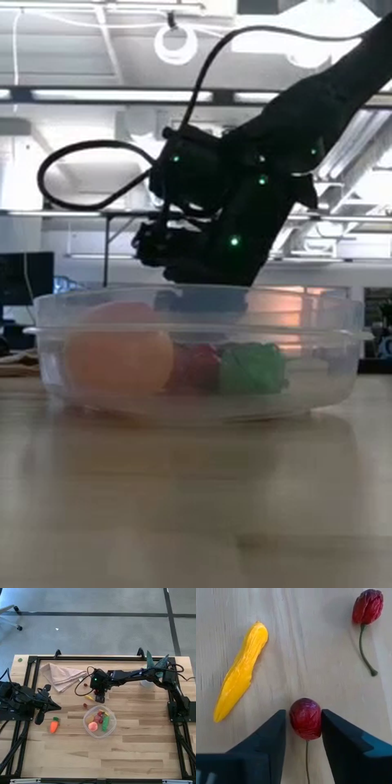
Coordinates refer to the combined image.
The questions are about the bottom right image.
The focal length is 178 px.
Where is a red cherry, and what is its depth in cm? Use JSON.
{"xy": [306, 717], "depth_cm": 9.6}
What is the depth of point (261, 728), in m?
0.078
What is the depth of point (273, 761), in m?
0.064
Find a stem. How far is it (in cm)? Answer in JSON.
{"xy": [306, 753], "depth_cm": 10.7}
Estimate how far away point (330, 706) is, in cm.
11.0
